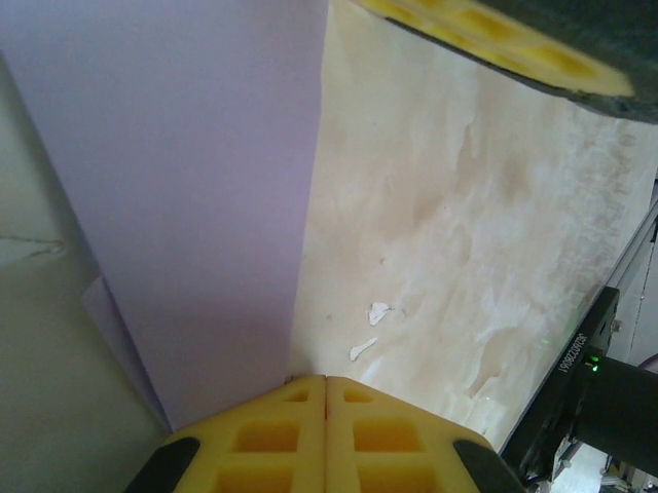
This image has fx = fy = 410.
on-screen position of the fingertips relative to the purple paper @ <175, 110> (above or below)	below
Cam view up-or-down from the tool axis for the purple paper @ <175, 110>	up
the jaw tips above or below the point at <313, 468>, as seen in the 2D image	above
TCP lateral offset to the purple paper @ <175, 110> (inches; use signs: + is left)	+0.9
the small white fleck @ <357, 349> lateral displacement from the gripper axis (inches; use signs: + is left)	-0.3
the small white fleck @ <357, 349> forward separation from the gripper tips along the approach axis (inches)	0.5
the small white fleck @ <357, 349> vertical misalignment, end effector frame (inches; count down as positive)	-0.1
